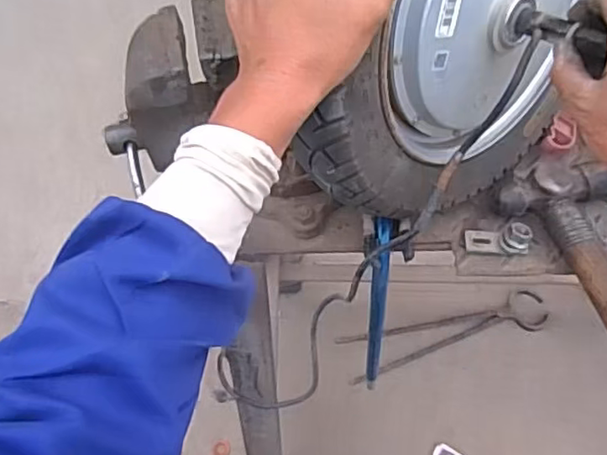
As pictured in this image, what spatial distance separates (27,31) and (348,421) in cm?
141.1

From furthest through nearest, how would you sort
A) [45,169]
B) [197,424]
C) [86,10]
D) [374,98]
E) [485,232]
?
[86,10], [45,169], [197,424], [485,232], [374,98]

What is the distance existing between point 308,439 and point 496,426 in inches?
15.39

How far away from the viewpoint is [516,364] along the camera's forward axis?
1.318 metres

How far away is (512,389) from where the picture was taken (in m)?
1.290

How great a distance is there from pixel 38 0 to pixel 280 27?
174.2cm

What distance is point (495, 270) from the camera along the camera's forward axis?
0.602m

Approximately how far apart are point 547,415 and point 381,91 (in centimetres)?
104.3

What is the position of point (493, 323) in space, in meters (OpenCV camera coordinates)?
(0.433, 0.220, 1.379)

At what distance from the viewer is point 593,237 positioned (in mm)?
567

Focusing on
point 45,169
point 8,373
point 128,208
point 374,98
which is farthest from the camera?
point 45,169

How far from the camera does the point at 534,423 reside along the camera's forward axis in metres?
1.249

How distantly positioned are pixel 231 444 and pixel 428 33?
1.059m

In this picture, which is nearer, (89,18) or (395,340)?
(395,340)

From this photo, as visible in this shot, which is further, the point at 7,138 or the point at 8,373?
the point at 7,138

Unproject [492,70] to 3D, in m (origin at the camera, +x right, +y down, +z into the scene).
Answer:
(0.163, -0.136, 0.520)

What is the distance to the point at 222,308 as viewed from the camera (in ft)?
1.175

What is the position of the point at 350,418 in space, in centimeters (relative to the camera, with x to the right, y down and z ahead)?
(10.0, 40.5, 127.4)

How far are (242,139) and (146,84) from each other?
23.2cm

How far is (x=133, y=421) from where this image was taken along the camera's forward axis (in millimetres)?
301

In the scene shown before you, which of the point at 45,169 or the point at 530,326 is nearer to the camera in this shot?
the point at 530,326

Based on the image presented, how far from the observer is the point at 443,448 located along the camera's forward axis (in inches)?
48.57

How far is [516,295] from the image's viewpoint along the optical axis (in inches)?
54.75
